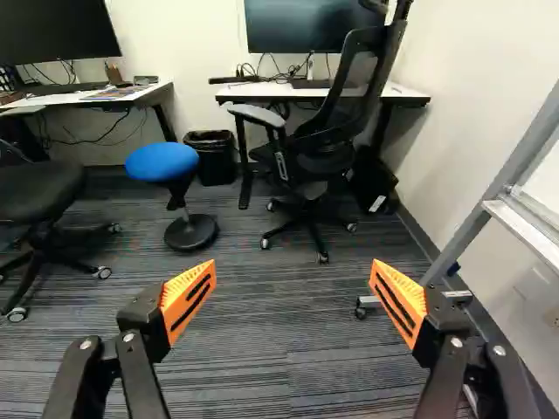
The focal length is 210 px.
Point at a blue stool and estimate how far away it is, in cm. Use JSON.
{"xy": [168, 165], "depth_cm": 90.7}
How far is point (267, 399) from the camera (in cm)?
74.7
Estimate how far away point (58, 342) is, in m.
0.860
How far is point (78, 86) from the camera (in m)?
1.318
